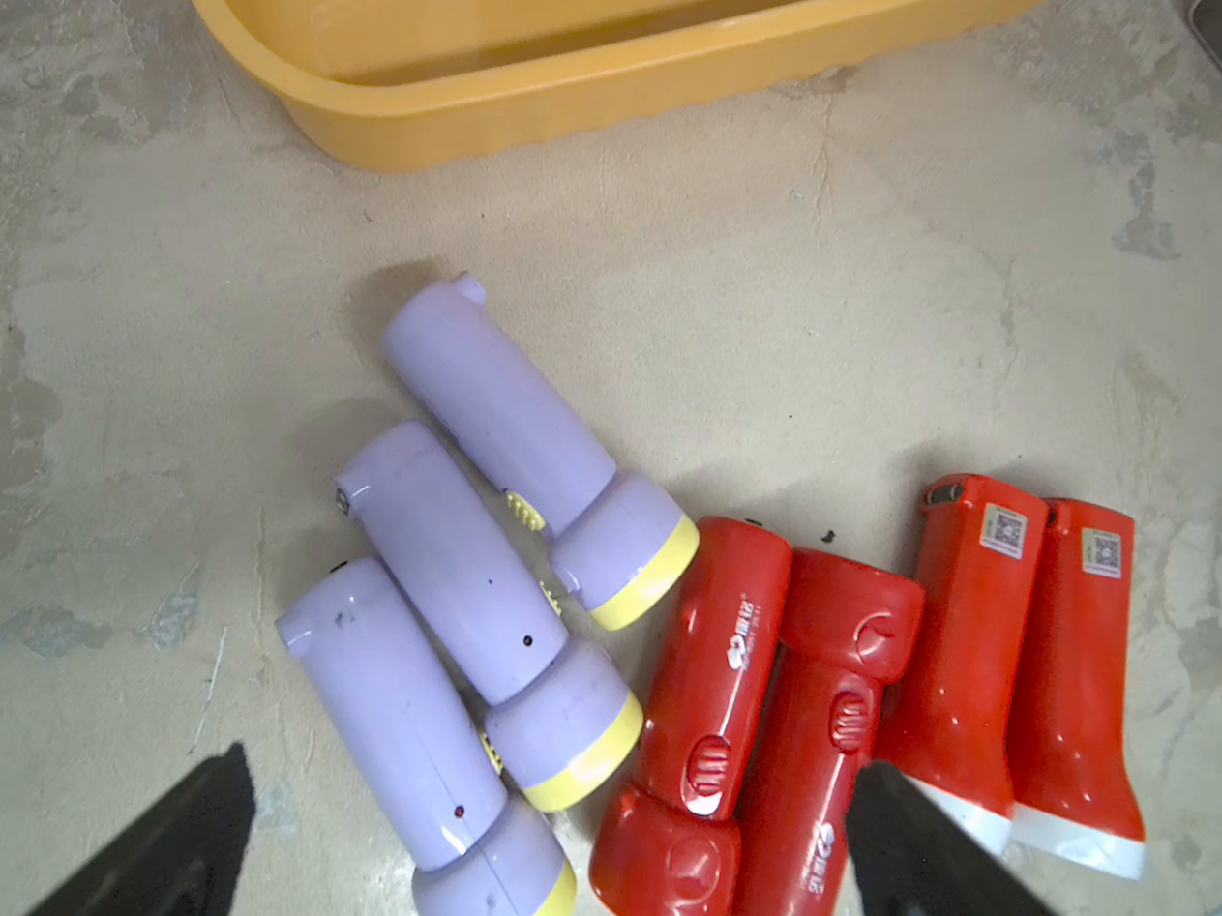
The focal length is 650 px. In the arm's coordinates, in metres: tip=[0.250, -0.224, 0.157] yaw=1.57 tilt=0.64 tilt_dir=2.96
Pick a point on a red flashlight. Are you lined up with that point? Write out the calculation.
Red flashlight: pixel (851, 607)
Where the gripper would land if lowered straight down: (512, 666)
Gap right in the picture ≈ 0.109 m
Gap up in the picture ≈ 0.014 m
Picture right, in the arm's axes = (cos(yaw), sin(yaw)) = (cos(1.57), sin(1.57)) = (0.001, 1.000)
Picture up, in the arm's axes = (-sin(yaw), cos(yaw)) = (-1.000, 0.001)
Move = gap right × picture right + gap up × picture up = 0.109 × (0.001, 1.000) + 0.014 × (-1.000, 0.001) = (-0.014, 0.109) m
Target = tip + move = (0.250, -0.224) + (-0.014, 0.109) = (0.236, -0.115) m
Length of the move = √((-0.014)² + 0.109²) = 0.110 m
Lined up (within 0.02 m)? 0.110 ≥ 0.02, so no
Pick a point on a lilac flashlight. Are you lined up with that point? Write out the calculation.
Lilac flashlight: pixel (619, 531)
Where the gripper would land if lowered straight down: (512, 666)
Gap right in the picture ≈ 0.033 m
Gap up in the picture ≈ 0.037 m
Picture right, in the arm's axes = (cos(yaw), sin(yaw)) = (cos(1.57), sin(1.57)) = (0.001, 1.000)
Picture up, in the arm's axes = (-sin(yaw), cos(yaw)) = (-1.000, 0.001)
Move = gap right × picture right + gap up × picture up = 0.033 × (0.001, 1.000) + 0.037 × (-1.000, 0.001) = (-0.037, 0.033) m
Target = tip + move = (0.250, -0.224) + (-0.037, 0.033) = (0.213, -0.191) m
Length of the move = √((-0.037)² + 0.033²) = 0.050 m
Lined up (within 0.02 m)? 0.050 ≥ 0.02, so no
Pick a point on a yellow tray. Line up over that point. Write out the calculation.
Yellow tray: pixel (459, 11)
Where the gripper would land if lowered straight down: (512, 666)
Gap right in the picture ≈ -0.020 m
Gap up in the picture ≈ 0.224 m
Picture right, in the arm's axes = (cos(yaw), sin(yaw)) = (cos(1.57), sin(1.57)) = (0.001, 1.000)
Picture up, in the arm's axes = (-sin(yaw), cos(yaw)) = (-1.000, 0.001)
Move = gap right × picture right + gap up × picture up = -0.020 × (0.001, 1.000) + 0.224 × (-1.000, 0.001) = (-0.224, -0.020) m
Target = tip + move = (0.250, -0.224) + (-0.224, -0.020) = (0.026, -0.244) m
Length of the move = √((-0.224)² + (-0.020)²) = 0.225 m
Already lined up (within 0.02 m)? 0.225 ≥ 0.02, so no
